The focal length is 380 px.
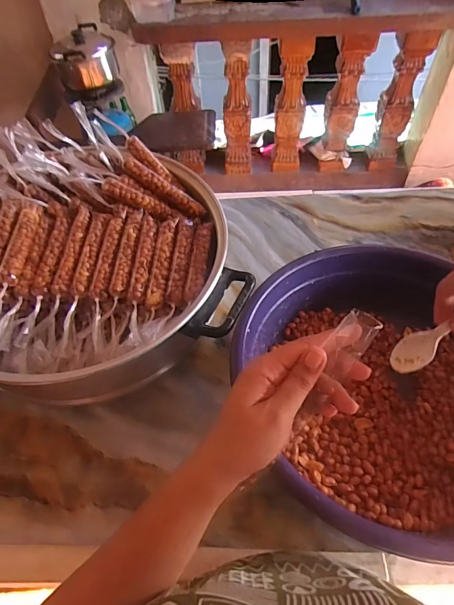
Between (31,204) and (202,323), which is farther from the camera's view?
(31,204)

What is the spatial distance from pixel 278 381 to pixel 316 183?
1851 millimetres

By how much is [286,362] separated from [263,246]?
394 mm

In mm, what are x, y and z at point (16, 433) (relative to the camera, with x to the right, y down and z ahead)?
(-262, 163, 478)

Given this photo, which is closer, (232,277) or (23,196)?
(232,277)

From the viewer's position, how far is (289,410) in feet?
0.880

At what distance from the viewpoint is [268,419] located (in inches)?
10.33

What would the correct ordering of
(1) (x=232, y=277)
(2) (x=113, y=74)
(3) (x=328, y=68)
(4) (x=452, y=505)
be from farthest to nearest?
1. (3) (x=328, y=68)
2. (2) (x=113, y=74)
3. (1) (x=232, y=277)
4. (4) (x=452, y=505)

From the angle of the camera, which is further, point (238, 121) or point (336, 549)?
point (238, 121)

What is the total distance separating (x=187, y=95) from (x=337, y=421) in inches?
63.19

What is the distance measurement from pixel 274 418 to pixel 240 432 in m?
0.025

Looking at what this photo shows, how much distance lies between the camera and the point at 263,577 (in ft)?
0.945

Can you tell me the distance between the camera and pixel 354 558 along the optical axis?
0.377 meters

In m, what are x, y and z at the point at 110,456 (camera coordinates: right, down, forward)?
(-0.139, 0.184, 0.458)

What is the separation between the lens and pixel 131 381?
511mm

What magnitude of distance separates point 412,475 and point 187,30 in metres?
1.602

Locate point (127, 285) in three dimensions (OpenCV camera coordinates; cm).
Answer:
(-12.4, -2.1, 47.9)

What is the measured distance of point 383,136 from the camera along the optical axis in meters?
1.750

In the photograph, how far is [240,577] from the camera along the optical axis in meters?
0.281

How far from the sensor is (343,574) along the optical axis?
289mm

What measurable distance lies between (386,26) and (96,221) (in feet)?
4.806

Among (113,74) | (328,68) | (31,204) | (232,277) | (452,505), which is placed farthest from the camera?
(328,68)

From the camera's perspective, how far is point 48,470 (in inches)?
17.64
